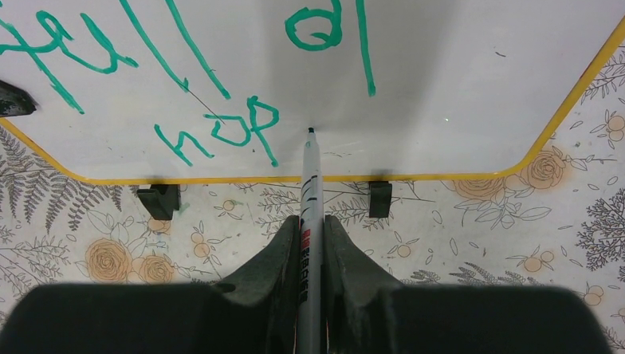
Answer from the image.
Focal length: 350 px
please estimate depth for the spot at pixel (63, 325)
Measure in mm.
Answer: 31 mm from the camera.
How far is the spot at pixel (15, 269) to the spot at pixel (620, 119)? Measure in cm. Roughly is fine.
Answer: My estimate is 47 cm.
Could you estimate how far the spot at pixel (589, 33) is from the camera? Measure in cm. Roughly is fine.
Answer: About 13 cm from the camera.
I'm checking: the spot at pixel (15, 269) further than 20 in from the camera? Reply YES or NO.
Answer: NO
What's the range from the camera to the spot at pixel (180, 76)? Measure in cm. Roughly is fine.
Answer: 16 cm or so.
